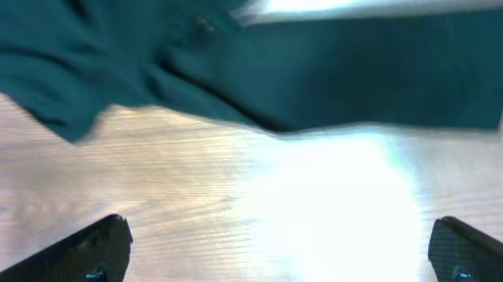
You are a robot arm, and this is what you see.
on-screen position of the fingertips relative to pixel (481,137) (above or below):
below
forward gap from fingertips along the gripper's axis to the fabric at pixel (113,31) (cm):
25.1
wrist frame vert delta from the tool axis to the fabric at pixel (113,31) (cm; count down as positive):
-1.4
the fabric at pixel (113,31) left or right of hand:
left
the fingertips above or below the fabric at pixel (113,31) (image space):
below
